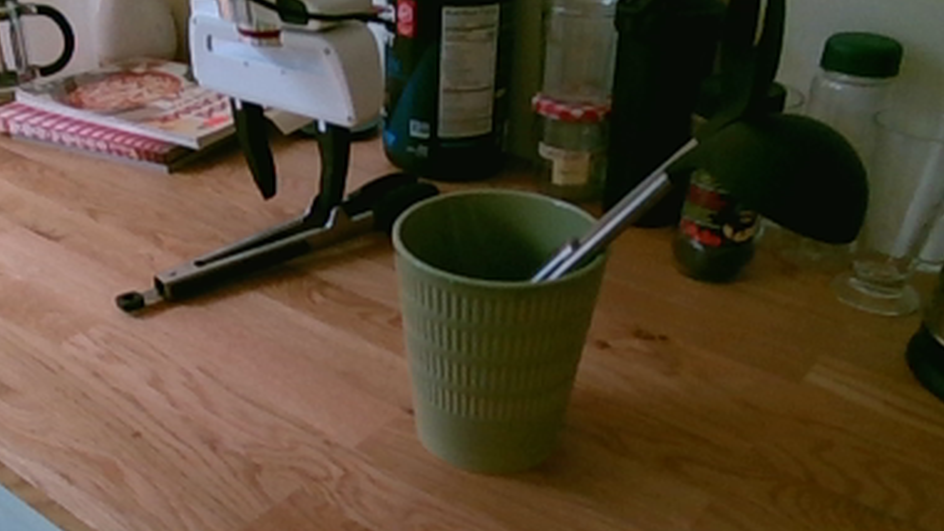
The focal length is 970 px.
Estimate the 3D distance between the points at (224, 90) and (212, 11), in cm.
6.8
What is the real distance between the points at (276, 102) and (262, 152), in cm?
7.9
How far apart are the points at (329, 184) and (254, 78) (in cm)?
10.8
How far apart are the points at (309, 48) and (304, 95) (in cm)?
4.4
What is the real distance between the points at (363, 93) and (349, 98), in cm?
1.4
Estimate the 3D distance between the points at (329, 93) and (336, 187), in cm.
9.6
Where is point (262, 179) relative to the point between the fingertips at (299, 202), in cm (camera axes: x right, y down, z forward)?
-3.5, -2.2, 1.1
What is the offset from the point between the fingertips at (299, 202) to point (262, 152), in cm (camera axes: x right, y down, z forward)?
-3.4, -4.5, 0.1
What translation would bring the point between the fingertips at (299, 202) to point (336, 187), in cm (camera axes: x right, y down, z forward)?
3.6, -0.7, -4.7
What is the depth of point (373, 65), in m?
0.76
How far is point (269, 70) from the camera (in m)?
0.80
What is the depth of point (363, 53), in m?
0.75
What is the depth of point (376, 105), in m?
0.77
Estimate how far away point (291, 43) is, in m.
0.76
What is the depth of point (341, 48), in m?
0.73
